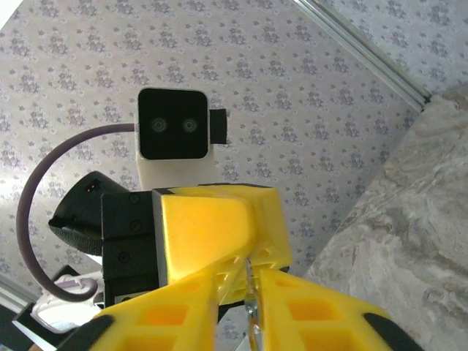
| the thin metal key seen at (252, 301) distance (gripper tips) | 0.007 m. |
